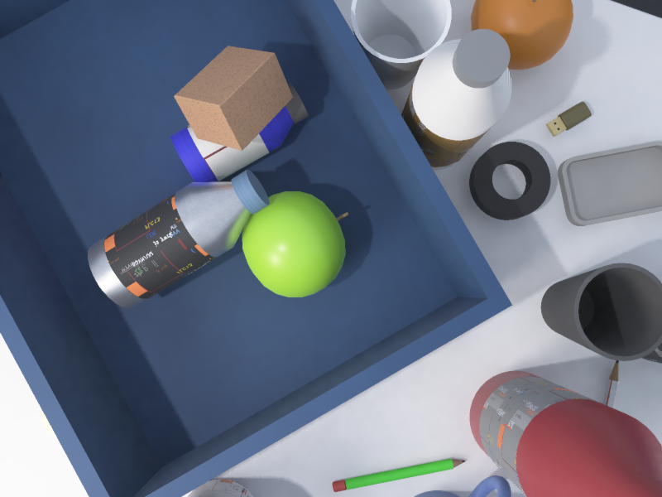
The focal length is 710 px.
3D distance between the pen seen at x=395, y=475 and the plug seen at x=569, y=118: 32.2 cm
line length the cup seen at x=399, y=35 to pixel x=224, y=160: 18.3 cm
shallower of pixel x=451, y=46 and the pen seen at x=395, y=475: Pixel x=451, y=46
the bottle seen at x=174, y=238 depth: 49.9 cm
